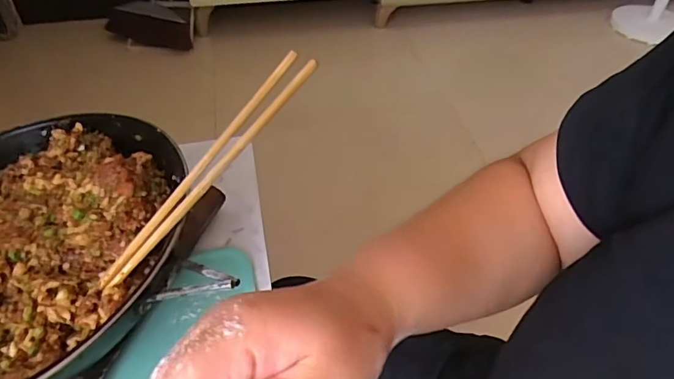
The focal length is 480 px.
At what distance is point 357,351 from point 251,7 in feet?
6.712

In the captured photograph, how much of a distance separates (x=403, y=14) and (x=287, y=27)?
0.518 metres

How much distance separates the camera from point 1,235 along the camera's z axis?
1.332 feet

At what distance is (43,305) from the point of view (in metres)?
0.350

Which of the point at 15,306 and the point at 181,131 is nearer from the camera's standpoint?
the point at 15,306

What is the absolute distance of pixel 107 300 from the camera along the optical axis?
355 mm

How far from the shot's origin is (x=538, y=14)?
2152 mm

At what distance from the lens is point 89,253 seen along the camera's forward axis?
37.8 centimetres

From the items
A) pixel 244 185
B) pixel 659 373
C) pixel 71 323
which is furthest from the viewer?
pixel 244 185

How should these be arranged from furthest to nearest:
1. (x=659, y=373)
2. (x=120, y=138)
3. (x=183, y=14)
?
(x=183, y=14) > (x=120, y=138) > (x=659, y=373)

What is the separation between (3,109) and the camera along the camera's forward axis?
187.7 centimetres

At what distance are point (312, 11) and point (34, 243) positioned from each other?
6.100 feet

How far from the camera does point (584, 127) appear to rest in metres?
0.277

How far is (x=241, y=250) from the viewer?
0.507m

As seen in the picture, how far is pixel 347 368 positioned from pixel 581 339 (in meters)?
0.093

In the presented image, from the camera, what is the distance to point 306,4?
2.038 m

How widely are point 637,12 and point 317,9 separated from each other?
4.568 ft

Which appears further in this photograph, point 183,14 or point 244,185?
point 183,14

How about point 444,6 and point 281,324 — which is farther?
point 444,6

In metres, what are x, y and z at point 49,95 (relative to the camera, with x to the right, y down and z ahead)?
(-1.149, -0.377, 1.929)

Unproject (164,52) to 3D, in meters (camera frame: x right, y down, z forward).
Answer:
(-0.695, -0.552, 1.951)

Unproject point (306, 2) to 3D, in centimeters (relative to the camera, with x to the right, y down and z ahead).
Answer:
(-12.7, -78.6, 202.5)

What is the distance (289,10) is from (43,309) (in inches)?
75.50
